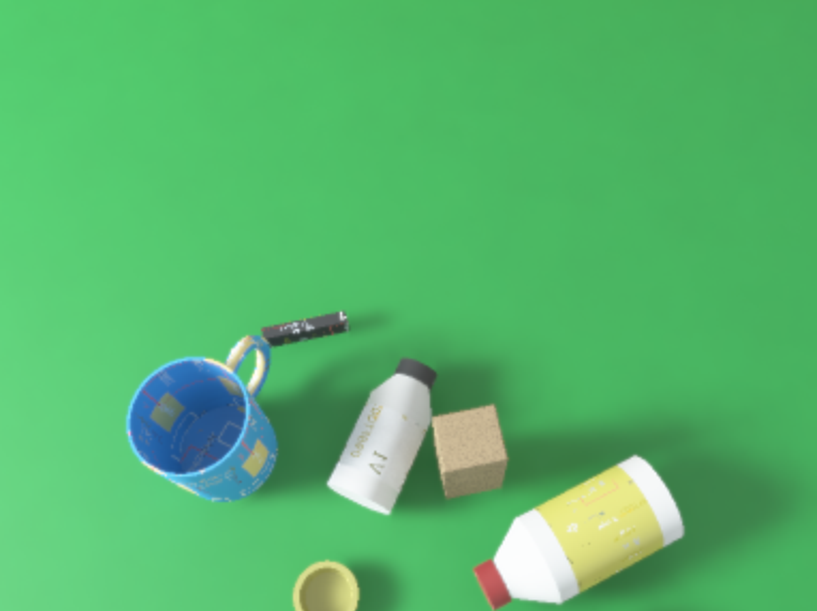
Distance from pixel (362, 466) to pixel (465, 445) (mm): 84mm
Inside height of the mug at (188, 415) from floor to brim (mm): 101mm
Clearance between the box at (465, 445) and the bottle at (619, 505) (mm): 27mm
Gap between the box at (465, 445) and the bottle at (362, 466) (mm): 10mm
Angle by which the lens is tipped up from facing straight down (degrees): 23 deg
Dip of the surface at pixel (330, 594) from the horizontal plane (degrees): 0 deg
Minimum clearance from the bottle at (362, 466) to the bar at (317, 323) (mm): 53mm
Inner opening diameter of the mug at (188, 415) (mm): 75mm
